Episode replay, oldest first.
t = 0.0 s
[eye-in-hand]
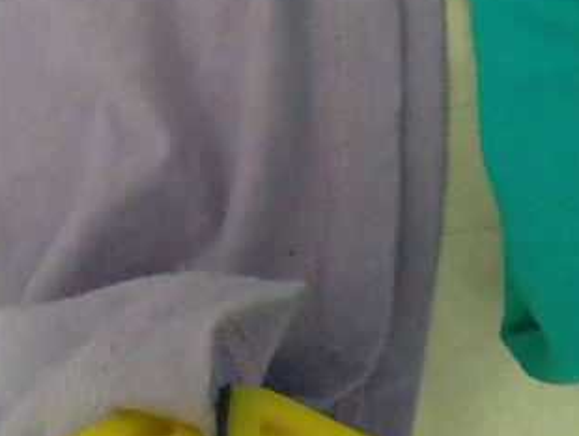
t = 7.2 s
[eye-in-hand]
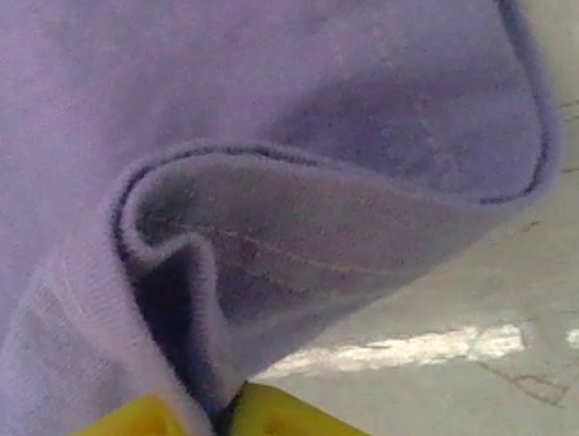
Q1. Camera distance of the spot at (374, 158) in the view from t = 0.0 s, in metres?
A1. Looks like 0.190m.

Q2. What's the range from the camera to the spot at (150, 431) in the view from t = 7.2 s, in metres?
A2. Depth: 0.081m.

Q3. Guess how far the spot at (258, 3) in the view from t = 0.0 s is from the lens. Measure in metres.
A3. I'd estimate 0.192m.

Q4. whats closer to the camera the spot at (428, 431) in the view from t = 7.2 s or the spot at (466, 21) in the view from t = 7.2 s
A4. The spot at (466, 21) in the view from t = 7.2 s is the nearer one.

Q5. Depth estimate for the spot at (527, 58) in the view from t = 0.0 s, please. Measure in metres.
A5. The depth is 0.161m.

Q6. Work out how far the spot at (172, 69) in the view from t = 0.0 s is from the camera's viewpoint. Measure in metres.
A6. The depth is 0.200m.

